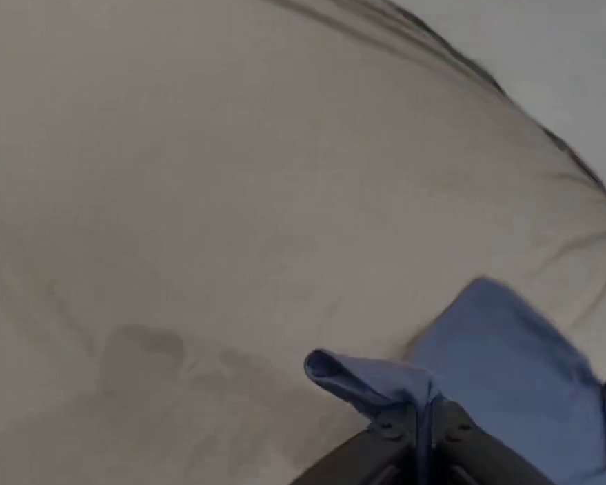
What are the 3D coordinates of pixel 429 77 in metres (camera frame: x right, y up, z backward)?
(0.256, 0.360, -0.767)

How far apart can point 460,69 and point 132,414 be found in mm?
1043

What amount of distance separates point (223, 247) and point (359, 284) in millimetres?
128

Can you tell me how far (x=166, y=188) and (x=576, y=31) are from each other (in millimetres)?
1123

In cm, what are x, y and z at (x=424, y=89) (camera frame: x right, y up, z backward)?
(22.8, 30.7, -71.3)

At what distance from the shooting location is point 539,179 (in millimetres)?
726

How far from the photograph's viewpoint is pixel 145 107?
0.38 m

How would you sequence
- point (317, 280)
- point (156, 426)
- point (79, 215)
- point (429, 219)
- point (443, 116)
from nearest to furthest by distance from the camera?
point (156, 426) → point (79, 215) → point (317, 280) → point (429, 219) → point (443, 116)

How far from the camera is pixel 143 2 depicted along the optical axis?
1.612ft

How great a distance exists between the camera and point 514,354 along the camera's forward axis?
1.161ft

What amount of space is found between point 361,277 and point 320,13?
0.61 metres

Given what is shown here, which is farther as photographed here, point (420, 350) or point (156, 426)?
point (420, 350)

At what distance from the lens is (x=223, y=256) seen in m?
0.32

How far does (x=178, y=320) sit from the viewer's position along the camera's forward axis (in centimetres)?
27.7

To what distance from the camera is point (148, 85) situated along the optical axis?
0.40 metres

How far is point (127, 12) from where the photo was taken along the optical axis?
46.6 centimetres

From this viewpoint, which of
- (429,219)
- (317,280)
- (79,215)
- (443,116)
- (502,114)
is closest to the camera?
(79,215)

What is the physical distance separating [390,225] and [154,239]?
24.8 cm

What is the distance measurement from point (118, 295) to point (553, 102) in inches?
47.25

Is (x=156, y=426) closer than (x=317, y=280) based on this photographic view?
Yes

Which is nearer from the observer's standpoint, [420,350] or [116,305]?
[116,305]

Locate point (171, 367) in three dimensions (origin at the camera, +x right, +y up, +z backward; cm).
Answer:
(-9.3, -8.2, -25.5)

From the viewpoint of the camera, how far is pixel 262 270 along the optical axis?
33.0 cm
